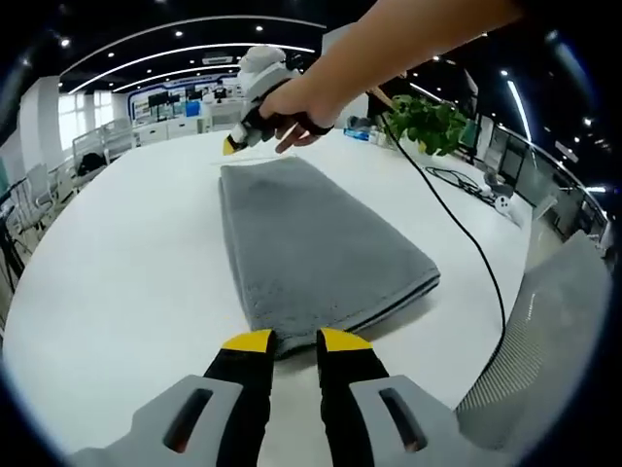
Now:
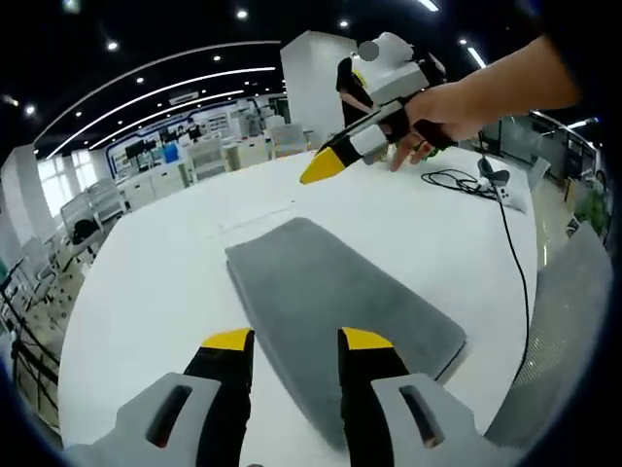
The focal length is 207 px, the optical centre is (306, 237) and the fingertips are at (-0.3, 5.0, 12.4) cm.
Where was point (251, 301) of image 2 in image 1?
[234, 219]
